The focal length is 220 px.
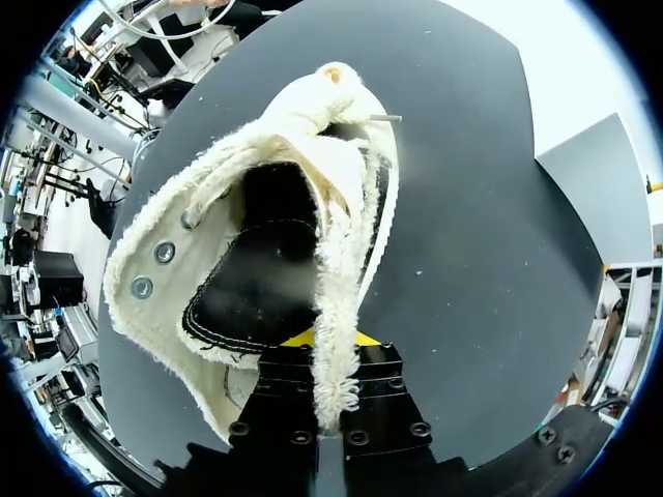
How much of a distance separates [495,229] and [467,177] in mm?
50

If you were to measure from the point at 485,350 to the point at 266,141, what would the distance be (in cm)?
21.7

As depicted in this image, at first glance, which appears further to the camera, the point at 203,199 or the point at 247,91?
the point at 247,91

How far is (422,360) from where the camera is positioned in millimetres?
143

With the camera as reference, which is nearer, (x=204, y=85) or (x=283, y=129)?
(x=283, y=129)

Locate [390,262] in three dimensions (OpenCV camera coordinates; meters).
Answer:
(0.039, 0.011, 0.147)

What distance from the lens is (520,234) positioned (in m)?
0.149

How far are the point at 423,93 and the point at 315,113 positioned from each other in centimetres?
15.4

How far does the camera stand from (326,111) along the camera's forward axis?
7.7cm

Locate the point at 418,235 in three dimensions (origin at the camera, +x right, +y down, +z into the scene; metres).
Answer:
(0.061, -0.008, 0.149)

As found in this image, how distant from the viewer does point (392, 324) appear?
14.5 centimetres

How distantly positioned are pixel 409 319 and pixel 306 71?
232 millimetres

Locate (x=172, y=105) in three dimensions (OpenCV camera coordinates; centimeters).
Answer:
(-67.5, -59.6, 59.0)

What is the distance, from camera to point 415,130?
0.154 m

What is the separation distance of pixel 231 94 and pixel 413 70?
183mm

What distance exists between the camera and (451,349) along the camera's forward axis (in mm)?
143

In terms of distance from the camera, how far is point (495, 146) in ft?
0.506

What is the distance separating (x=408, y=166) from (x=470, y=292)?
0.362 ft

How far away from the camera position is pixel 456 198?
0.494 ft

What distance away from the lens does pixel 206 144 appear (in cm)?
15.3
